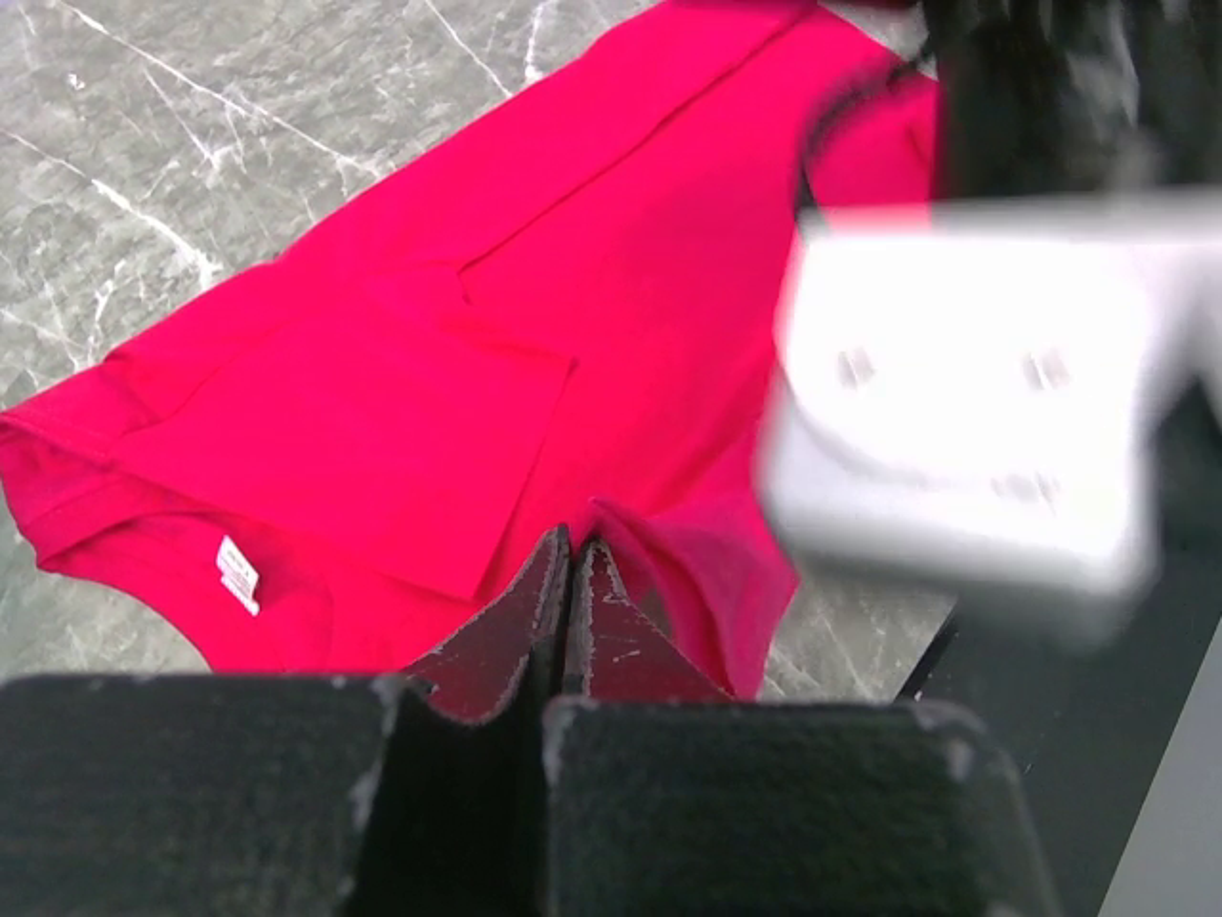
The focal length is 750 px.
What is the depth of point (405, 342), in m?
0.408
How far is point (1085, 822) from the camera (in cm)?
35.8
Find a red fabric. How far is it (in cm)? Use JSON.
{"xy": [516, 344], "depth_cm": 42.0}
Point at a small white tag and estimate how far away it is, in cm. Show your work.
Location: (235, 568)
Edge pixels: (219, 548), (253, 592)
Size in pixels = sqrt((253 - 219)^2 + (592 - 548)^2) = 56 px
Actual size: about 2.4 cm
Depth = focal length * actual size / size in pixels = 750 * 2.4 / 56 = 32.1 cm
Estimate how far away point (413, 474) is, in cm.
37.6
